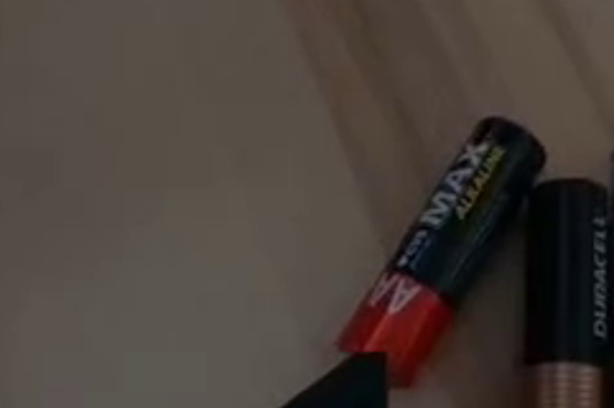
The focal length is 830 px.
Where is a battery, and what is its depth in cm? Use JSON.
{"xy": [457, 228], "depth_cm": 13.6}
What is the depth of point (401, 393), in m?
0.139
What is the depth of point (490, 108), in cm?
15.8
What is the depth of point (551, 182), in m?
0.141
